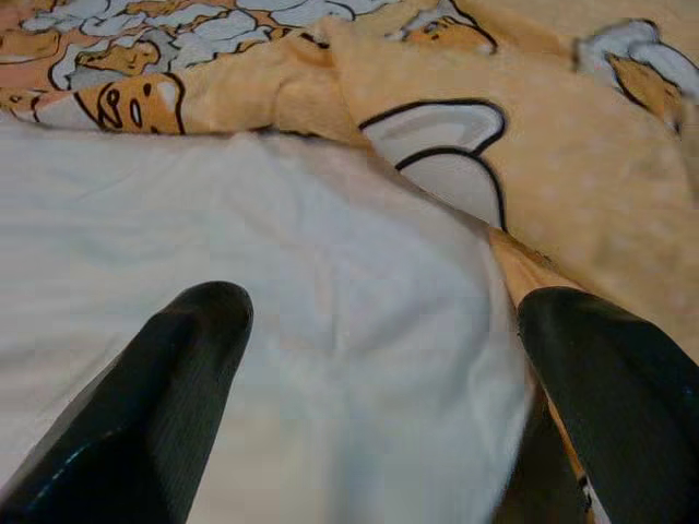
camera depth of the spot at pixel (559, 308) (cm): 9
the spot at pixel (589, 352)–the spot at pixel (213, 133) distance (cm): 44
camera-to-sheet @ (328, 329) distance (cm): 28
